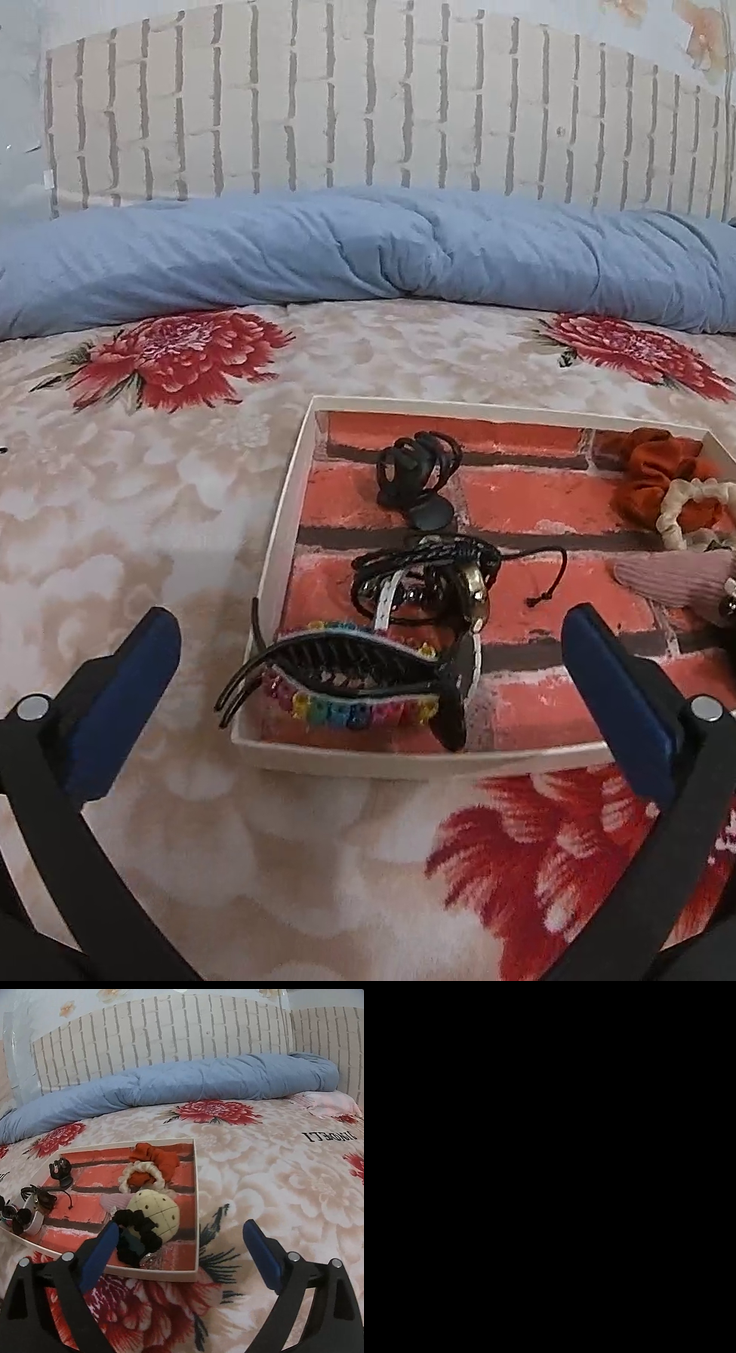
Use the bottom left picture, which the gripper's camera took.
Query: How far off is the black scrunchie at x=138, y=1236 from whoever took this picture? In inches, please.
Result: About 6.3 inches.
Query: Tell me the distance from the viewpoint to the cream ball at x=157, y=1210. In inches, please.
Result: Close to 6.7 inches.
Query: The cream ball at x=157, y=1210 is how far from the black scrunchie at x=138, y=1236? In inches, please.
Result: Estimated: 1.3 inches.
